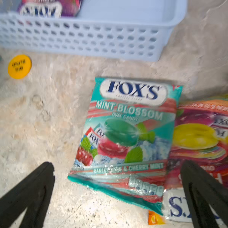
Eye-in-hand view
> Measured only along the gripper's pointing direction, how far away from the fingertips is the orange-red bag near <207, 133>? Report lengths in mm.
73 millimeters
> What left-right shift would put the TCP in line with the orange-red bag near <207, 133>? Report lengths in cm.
right by 11.7 centimeters
